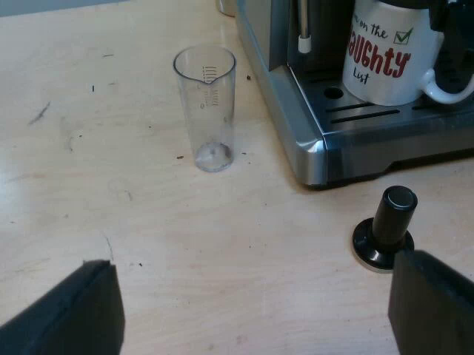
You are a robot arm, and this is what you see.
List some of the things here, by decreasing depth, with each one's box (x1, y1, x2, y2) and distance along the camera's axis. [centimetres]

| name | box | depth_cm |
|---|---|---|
| silver espresso machine | [236, 0, 474, 188] | 44.9 |
| clear plastic measuring cup | [173, 45, 236, 172] | 39.5 |
| white mug | [343, 0, 474, 106] | 37.3 |
| black coffee tamper | [353, 186, 418, 270] | 36.3 |

